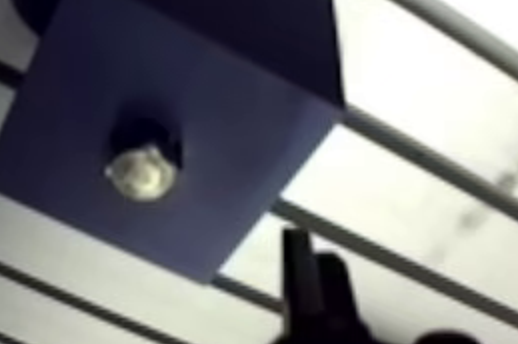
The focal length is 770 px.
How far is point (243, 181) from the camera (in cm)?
20.2
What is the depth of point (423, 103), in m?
0.266
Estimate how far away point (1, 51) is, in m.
0.263
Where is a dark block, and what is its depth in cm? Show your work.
Position in the image: (189, 37)
Edges: (44, 31), (309, 153)
Span in pixels = sqrt((309 - 44)**2 + (153 - 31)**2) = 292 px
Real span ~ 7.3 cm
Depth = focal length * real span / span in pixels = 770 * 7.3 / 292 = 19.2 cm
